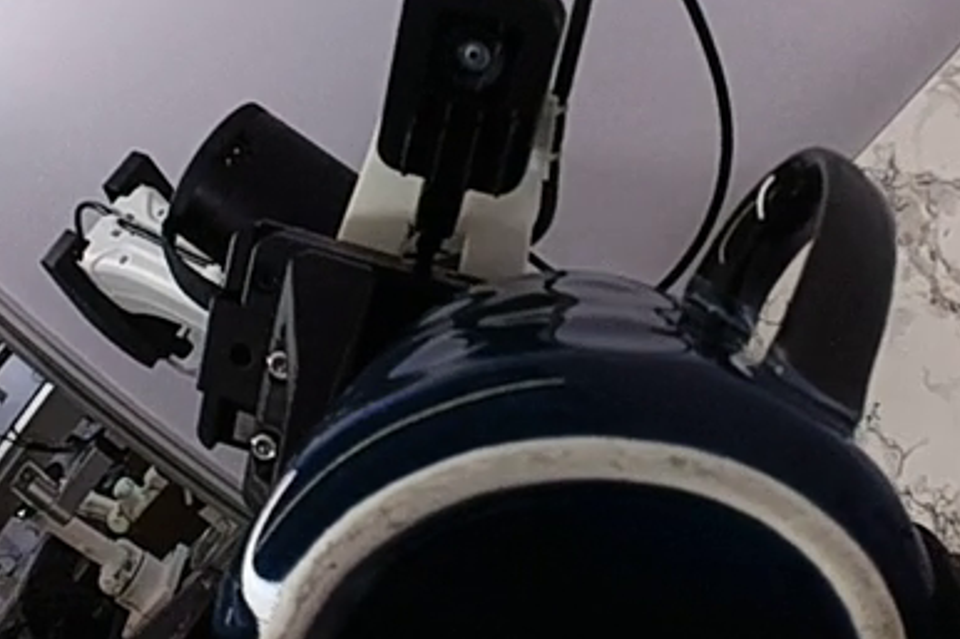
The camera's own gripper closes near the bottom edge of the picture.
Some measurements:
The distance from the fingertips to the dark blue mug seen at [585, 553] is 0.030 m.
